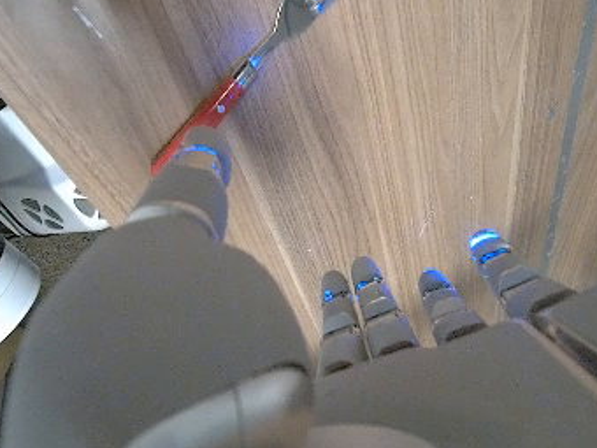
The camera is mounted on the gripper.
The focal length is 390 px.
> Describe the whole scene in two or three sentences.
A grey robotic hand reaches over a wood-grain surface, with blue light glowing at its fingertips. Near the thumb lies a metal utensil with a red handle, its far end cut off by the top of the photo. At the left edge, beyond the surface, there are white objects, one of which has dark openings.
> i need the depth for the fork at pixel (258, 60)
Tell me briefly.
That's 27.9 cm.
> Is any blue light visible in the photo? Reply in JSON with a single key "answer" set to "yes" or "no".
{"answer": "yes"}
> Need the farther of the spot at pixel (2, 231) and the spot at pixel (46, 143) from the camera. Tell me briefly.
The spot at pixel (2, 231), it's more distant.
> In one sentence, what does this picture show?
A grey robotic hand with blue-lit fingertips is held over a wood-grain surface where a metal utensil with a red handle lies.
